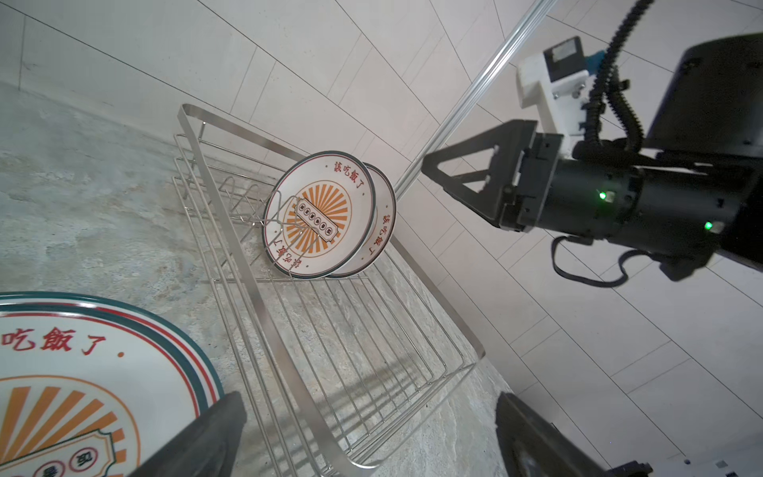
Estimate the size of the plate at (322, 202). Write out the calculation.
Actual size ~ 17.9 cm
Opposite edges: (290, 275), (349, 154)
Apparent size = sqrt((349 - 290)**2 + (275 - 154)**2) = 135 px
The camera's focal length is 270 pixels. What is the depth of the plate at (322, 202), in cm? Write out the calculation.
Depth = focal length * actual size / apparent size = 270 * 17.9 / 135 = 35.8 cm
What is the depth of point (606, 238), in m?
0.210
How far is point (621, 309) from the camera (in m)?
0.593
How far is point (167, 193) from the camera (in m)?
0.359
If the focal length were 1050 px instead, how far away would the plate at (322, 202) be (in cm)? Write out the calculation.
Depth = focal length * actual size / apparent size = 1050 * 17.9 / 135 = 139.2 cm
